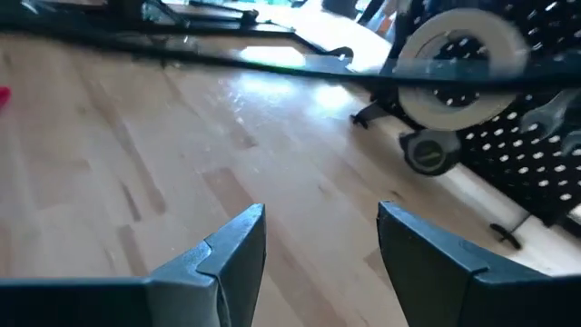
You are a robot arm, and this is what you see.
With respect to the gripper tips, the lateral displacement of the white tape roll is 145mm right.
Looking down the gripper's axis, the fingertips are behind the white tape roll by 210mm.
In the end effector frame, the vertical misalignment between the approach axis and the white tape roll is 85mm up.
